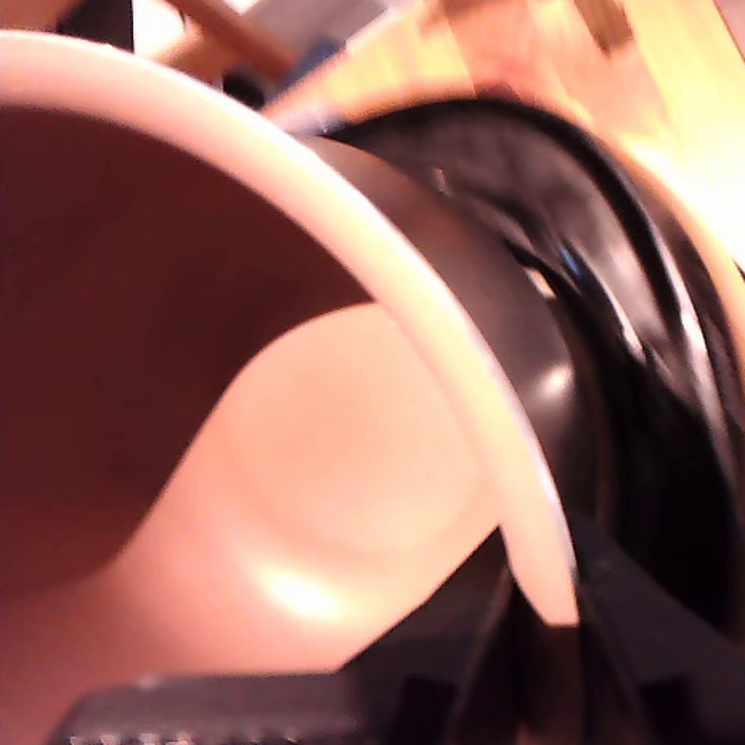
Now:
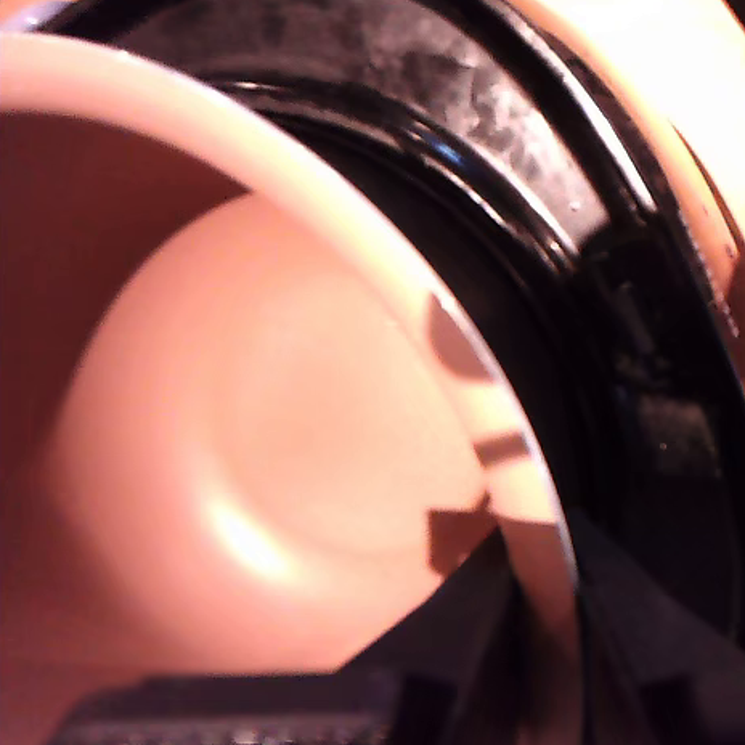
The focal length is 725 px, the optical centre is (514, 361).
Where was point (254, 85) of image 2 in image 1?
[444, 183]
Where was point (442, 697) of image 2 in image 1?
on the gripper
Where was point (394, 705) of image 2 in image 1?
on the gripper
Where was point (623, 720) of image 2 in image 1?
on the gripper
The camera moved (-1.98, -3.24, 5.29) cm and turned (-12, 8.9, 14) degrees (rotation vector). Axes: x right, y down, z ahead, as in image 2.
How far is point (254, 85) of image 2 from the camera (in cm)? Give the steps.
In image 1: (444, 183)
Lens distortion: small
Without the rotation = (444, 183) rotated by (12, -8.9, -14) degrees = (252, 43)
Shift in y = 43 − 85 = -42 px
Pixels from centre = 43 − 361 = -318 px
Depth = (focal length × move down − pixels from centre × move ahead) / shift = (725 × (-3.24) − (-318) × 5.29) / (-42) = (-2349 − (-1682.22)) / (-42) = -666.78 / (-42) = 15.9 cm
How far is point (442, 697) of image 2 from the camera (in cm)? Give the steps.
In image 1: it moves with the camera, so can't triangulate
Estimated depth ≈ 7.2 cm
